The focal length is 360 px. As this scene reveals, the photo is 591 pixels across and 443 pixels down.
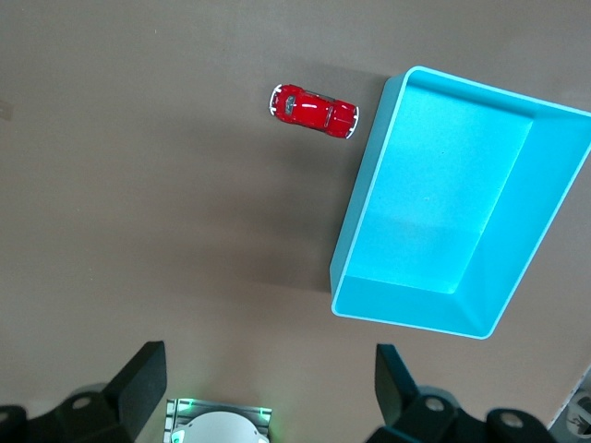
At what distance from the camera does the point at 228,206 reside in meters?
0.52

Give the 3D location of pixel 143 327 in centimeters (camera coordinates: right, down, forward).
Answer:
(-25.8, 17.5, 59.6)

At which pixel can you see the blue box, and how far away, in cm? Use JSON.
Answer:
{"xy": [462, 204], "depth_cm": 53.8}

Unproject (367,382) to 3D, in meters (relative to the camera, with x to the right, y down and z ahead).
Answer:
(0.132, 0.300, 0.668)

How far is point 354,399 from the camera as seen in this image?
2.240 feet

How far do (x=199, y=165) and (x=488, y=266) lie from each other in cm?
44.7

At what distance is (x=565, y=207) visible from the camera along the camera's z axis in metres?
0.55

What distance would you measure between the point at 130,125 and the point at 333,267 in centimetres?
34.2

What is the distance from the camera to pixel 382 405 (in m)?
0.13

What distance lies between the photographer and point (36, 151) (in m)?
0.48

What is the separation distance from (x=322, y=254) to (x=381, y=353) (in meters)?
0.42

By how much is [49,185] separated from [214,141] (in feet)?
0.80

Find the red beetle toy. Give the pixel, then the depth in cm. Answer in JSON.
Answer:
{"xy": [314, 110], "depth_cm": 44.6}

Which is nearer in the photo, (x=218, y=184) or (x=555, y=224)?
(x=218, y=184)

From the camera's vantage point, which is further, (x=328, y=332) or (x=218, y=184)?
(x=328, y=332)

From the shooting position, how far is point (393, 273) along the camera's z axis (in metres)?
0.58

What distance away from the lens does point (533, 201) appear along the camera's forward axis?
1.538ft

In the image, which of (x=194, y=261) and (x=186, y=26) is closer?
(x=186, y=26)

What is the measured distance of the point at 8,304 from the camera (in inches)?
22.32
